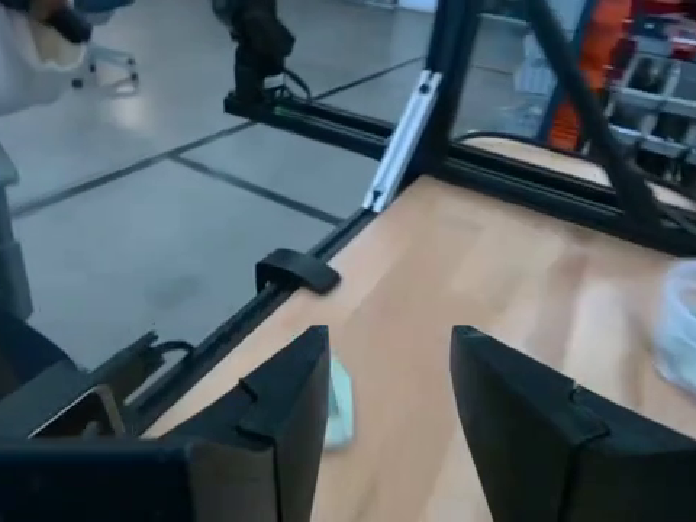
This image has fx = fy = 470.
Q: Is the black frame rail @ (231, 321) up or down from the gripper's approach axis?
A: Down.
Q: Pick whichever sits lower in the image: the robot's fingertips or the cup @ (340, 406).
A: The cup @ (340, 406).
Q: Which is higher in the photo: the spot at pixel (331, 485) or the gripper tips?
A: The gripper tips.
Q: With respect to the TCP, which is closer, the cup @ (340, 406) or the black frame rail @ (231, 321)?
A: The cup.
